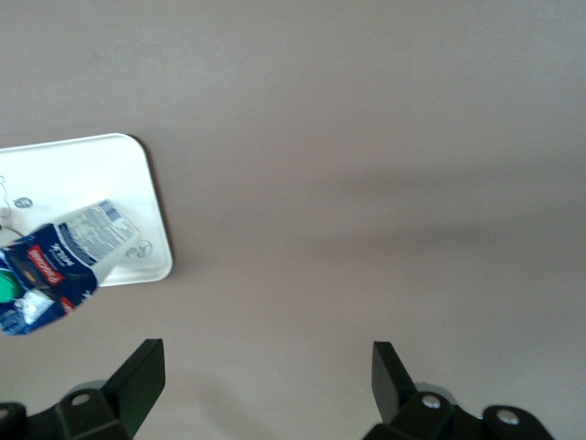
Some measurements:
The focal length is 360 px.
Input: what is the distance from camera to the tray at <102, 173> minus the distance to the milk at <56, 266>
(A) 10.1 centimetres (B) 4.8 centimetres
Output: (A) 10.1 centimetres
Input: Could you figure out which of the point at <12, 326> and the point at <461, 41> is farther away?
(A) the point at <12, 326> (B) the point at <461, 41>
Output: (B) the point at <461, 41>
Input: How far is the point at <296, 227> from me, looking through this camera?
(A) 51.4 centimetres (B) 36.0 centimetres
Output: (A) 51.4 centimetres
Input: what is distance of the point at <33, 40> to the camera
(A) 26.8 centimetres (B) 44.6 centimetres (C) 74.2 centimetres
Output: (B) 44.6 centimetres
